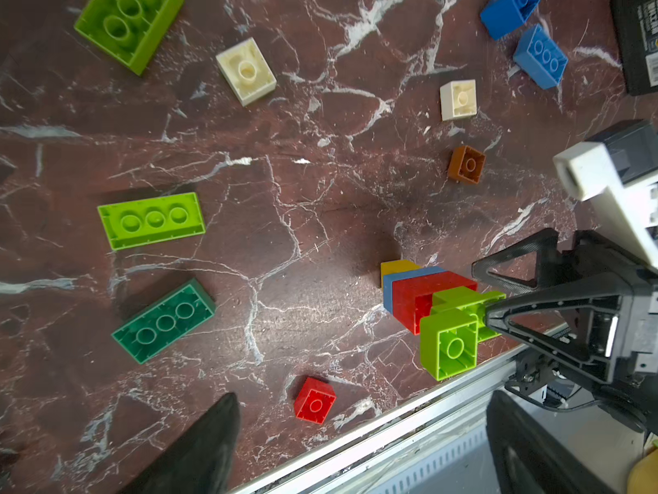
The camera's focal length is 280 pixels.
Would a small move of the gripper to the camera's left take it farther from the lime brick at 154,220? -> No.
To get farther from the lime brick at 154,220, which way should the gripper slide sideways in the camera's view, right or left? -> Right.
